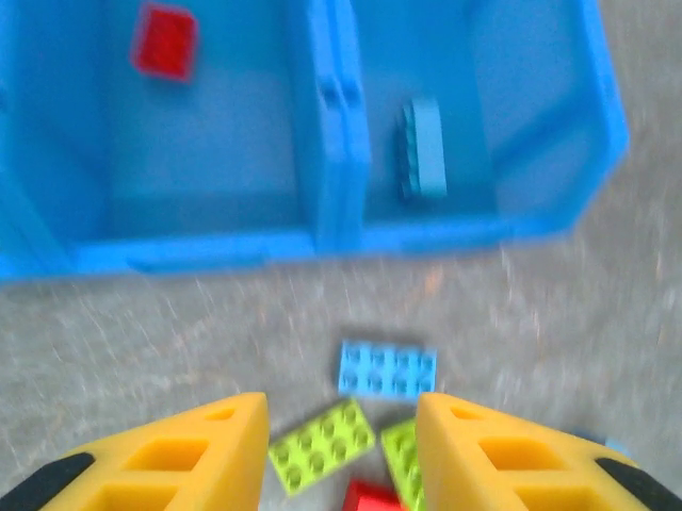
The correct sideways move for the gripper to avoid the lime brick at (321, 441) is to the right.
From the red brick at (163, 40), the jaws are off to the right as seen in the photo.
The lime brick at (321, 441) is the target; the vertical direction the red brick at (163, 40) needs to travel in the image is down.
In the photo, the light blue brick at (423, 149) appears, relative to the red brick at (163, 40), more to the right.
